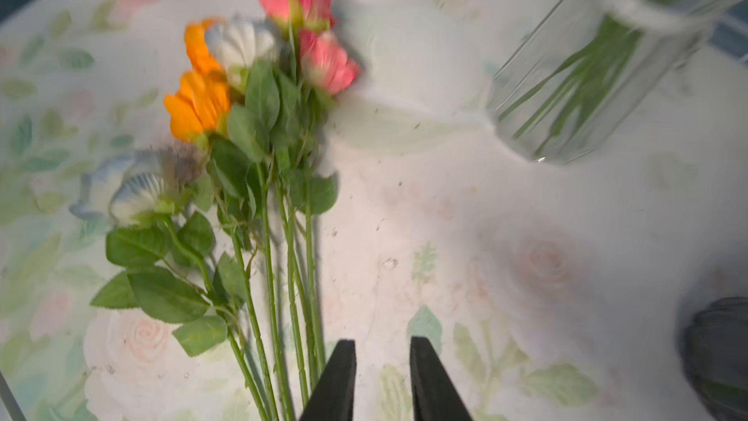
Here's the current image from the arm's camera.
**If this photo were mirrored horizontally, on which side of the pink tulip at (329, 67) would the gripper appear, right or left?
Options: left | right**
left

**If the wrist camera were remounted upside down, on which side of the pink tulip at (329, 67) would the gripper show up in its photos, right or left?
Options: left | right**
left

